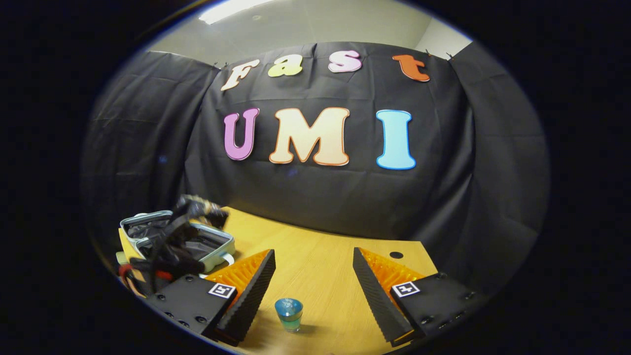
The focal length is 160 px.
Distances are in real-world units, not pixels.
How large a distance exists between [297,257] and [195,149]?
1014 mm

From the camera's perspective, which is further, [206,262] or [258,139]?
[258,139]

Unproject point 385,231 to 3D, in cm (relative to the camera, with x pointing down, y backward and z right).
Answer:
(25.6, -62.8, 31.2)

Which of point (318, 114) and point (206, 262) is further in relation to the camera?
point (318, 114)

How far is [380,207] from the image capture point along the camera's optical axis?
0.618m

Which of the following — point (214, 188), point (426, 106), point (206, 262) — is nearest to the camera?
point (206, 262)

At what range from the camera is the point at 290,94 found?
2.272 ft

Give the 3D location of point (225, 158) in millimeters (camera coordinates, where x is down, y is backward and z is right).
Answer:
(-151, -785, -515)

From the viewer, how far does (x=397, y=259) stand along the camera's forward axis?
18.18 inches

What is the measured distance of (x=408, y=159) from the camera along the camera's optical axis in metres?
0.574

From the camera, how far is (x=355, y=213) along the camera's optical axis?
0.648m

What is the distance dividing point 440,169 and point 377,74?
0.623 m

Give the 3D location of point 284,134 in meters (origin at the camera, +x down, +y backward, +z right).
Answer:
(-0.249, -0.696, -0.148)

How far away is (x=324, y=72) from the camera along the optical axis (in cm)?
66.1

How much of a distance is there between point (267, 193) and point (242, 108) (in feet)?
1.876

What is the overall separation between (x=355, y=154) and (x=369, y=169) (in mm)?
93

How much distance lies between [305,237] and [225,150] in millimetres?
686

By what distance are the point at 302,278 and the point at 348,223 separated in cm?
35.9

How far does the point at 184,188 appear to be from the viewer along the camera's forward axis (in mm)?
830

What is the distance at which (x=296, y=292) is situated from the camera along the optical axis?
1.029 feet

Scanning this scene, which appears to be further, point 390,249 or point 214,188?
point 214,188

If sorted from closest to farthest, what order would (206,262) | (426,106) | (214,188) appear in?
(206,262) < (426,106) < (214,188)

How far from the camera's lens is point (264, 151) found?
722mm
